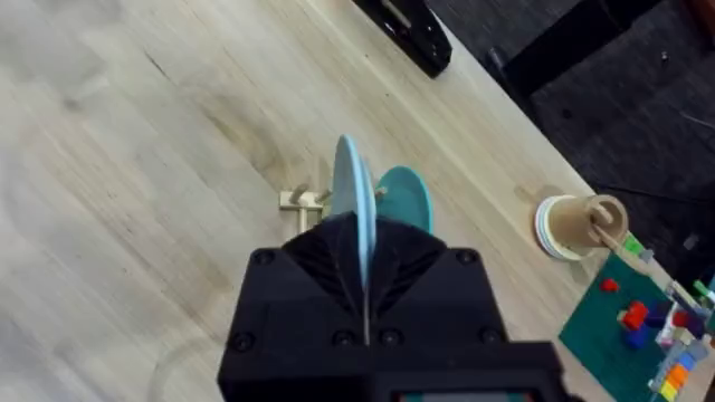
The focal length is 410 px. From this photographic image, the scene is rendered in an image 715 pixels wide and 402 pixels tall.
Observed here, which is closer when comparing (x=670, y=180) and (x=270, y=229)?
(x=270, y=229)

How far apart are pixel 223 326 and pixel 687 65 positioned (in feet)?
8.38

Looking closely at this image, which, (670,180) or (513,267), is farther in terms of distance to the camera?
(670,180)

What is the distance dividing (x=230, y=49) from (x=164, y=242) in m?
0.21

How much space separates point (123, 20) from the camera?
0.41 m

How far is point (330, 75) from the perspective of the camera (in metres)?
0.47

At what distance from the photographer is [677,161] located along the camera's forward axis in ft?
6.13

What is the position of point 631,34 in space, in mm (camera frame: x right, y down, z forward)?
(1303, -781, 1972)

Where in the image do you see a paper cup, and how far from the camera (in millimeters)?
(575, 223), 457 millimeters

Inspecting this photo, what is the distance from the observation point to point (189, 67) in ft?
1.38

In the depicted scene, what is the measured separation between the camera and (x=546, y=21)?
176.4 centimetres

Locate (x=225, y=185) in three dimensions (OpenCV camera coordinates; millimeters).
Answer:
(-136, -9, 406)

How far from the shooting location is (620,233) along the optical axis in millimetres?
445

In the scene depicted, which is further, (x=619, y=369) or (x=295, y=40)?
(x=619, y=369)

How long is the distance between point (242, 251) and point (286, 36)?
246 mm

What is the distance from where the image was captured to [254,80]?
439 millimetres

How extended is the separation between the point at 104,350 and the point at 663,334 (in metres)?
0.58

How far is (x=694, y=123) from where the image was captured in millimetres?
1963
